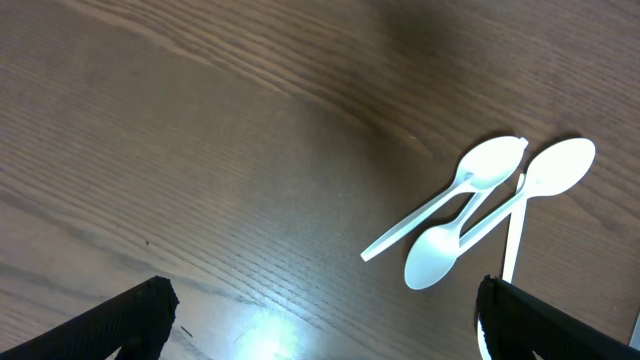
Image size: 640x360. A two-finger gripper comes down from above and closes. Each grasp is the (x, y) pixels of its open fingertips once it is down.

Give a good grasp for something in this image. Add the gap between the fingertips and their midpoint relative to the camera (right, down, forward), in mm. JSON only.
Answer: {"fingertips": [[411, 224], [462, 271]], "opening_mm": 60, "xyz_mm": [102, 60, 288]}

